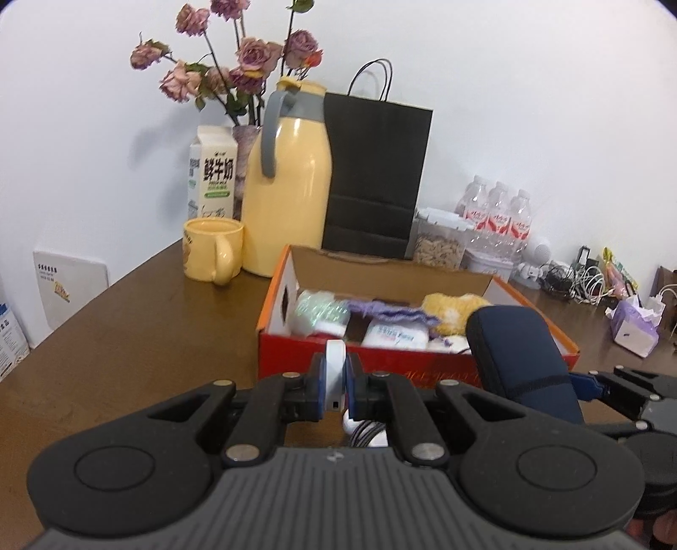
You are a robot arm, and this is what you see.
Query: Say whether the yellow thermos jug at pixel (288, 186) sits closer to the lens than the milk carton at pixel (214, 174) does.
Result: yes
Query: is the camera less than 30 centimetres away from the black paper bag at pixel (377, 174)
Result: no
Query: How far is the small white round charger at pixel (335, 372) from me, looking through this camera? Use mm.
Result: ~124 millimetres
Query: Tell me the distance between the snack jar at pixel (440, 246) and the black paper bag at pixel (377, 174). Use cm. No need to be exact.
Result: ~19 centimetres
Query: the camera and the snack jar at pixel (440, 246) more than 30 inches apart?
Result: no
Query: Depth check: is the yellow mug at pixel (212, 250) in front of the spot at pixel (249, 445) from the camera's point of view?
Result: no
